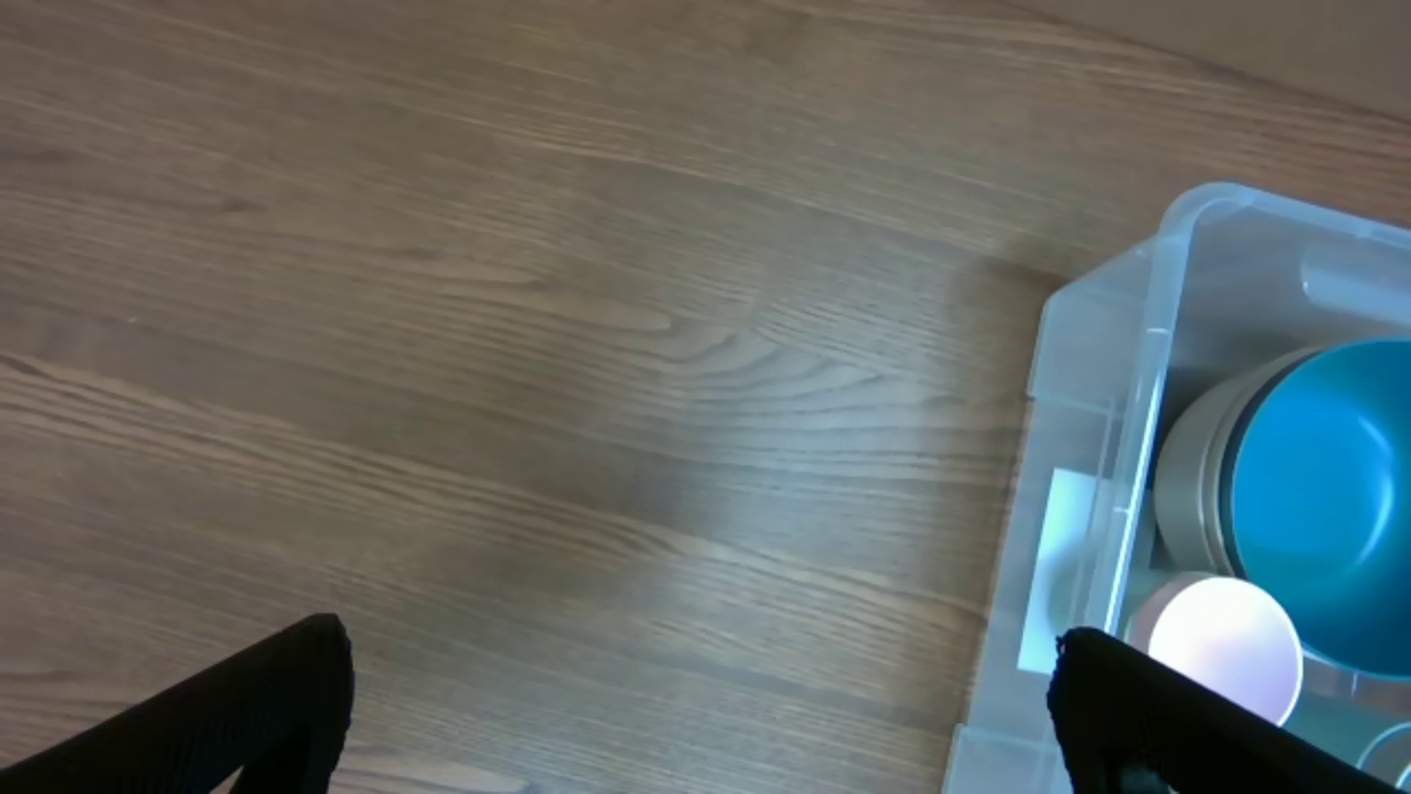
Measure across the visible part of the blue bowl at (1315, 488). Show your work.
Physical size ≈ 15.9 cm
Opposite edges: (1316, 356), (1316, 651)
Apparent size = 651 - 356 = 295 px
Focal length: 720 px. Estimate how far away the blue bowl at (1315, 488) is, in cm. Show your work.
Depth = focal length * physical size / apparent size = 720 * 15.9 / 295 = 38.8 cm
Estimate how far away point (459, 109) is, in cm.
43.4
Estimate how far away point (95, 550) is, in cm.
40.6
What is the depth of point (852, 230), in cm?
44.5
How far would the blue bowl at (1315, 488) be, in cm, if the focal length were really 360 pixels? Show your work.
Depth = focal length * physical size / apparent size = 360 * 15.9 / 295 = 19.4 cm
